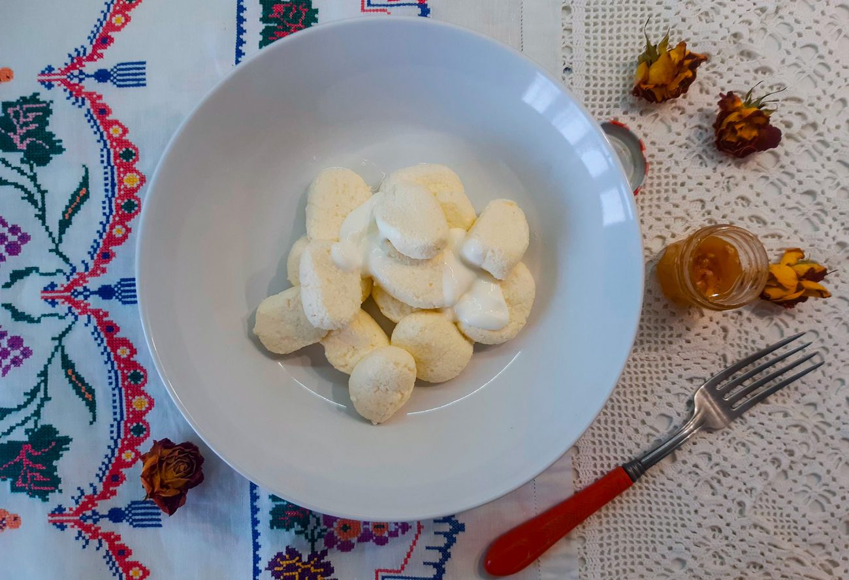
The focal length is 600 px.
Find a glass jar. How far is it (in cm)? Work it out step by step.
Location: (714, 268)
Edge pixels: (657, 276), (768, 261)
Size in pixels = √((768 − 657)² + (276 − 261)²) = 112 px
Physical size ≈ 5.3 cm
Depth = focal length × physical size / size in pixels = 600 × 5.3 / 112 = 28.4 cm
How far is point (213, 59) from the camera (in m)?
0.303
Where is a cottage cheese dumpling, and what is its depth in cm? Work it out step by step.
Location: (439, 190)
Edge pixels: (405, 167), (475, 216)
Size in pixels = √((475 − 405)² + (216 − 167)²) = 85 px
Physical size ≈ 4.1 cm
Depth = focal length × physical size / size in pixels = 600 × 4.1 / 85 = 28.9 cm
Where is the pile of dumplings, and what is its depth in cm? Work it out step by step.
Location: (399, 283)
Edge pixels: (266, 347), (524, 220)
Size in pixels = √((524 − 266)² + (347 − 220)²) = 288 px
Physical size ≈ 13.2 cm
Depth = focal length × physical size / size in pixels = 600 × 13.2 / 288 = 27.5 cm
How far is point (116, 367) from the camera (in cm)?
30.1
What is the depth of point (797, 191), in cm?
29.7
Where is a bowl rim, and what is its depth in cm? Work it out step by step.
Location: (143, 252)
Edge pixels: (215, 83), (550, 464)
Size in pixels = √((550 − 215)² + (464 − 83)²) = 507 px
Physical size ≈ 21.9 cm
Depth = focal length × physical size / size in pixels = 600 × 21.9 / 507 = 25.9 cm
